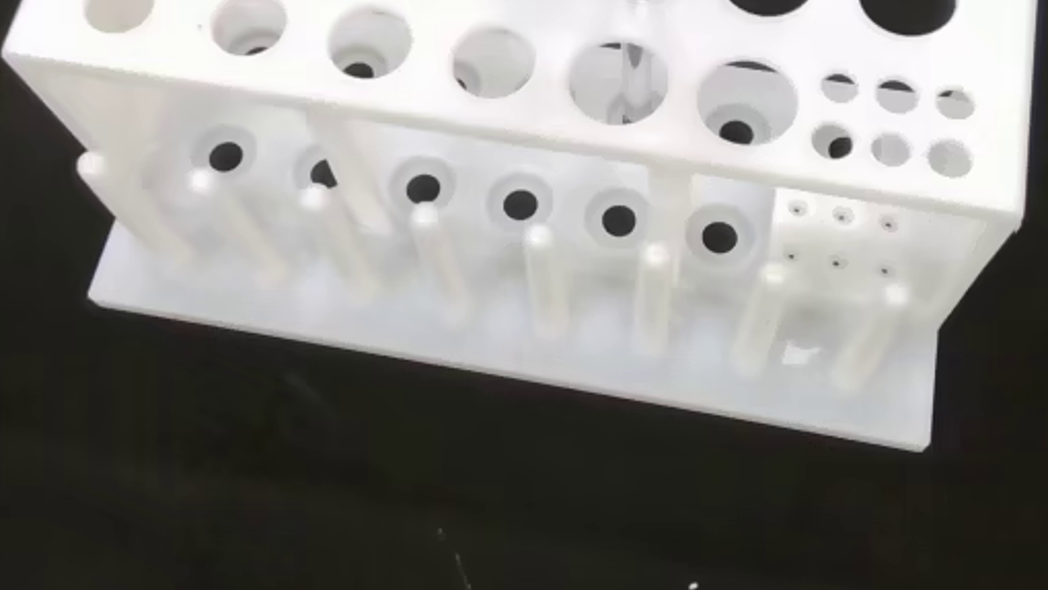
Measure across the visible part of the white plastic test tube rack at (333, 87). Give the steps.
Real size ≈ 22.4 cm
Edges: (9, 61), (1021, 198)
Apparent size = √((1021 − 9)² + (198 − 61)²) = 1021 px
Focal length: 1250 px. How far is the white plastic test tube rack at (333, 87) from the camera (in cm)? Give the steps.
Distance = focal length × real size / apparent size = 1250 × 22.4 / 1021 = 27.4 cm
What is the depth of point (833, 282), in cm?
33.1
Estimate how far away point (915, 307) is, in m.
0.32
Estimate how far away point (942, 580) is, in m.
0.32
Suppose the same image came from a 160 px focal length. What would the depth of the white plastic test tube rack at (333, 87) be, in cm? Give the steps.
Distance = focal length × real size / apparent size = 160 × 22.4 / 1021 = 3.5 cm
